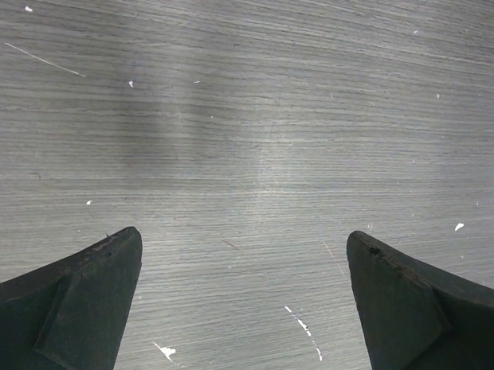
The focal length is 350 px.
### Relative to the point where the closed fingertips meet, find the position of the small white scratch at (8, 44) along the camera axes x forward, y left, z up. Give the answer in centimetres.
(1.6, 11.4, 9.0)

